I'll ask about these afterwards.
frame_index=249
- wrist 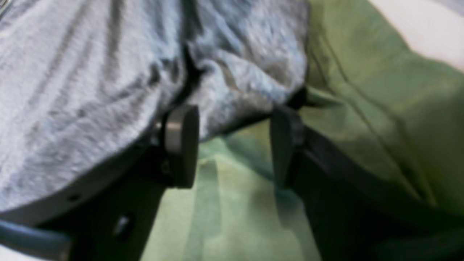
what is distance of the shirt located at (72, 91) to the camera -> 20.3 centimetres
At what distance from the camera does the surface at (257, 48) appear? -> 14.9 centimetres
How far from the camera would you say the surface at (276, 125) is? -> 9.8 centimetres
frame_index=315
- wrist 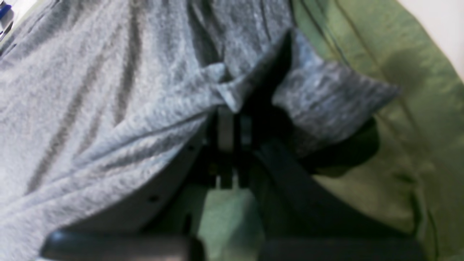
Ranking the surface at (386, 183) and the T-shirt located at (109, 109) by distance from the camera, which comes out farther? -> the T-shirt located at (109, 109)
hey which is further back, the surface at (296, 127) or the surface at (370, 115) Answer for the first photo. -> the surface at (370, 115)
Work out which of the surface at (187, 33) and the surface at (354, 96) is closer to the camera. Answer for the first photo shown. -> the surface at (354, 96)
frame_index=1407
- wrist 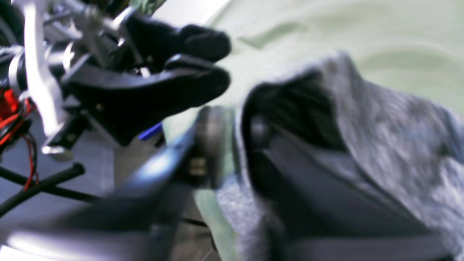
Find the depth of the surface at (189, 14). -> 59.8 centimetres
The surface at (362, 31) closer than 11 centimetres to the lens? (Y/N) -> N
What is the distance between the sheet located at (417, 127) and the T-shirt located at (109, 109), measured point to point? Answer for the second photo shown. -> 21.5 centimetres
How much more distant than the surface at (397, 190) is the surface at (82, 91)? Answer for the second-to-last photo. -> 10.8 centimetres
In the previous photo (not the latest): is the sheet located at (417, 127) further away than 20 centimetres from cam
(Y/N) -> N
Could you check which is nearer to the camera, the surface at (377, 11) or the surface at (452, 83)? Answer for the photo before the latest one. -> the surface at (452, 83)
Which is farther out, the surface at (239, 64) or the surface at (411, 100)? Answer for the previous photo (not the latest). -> the surface at (239, 64)
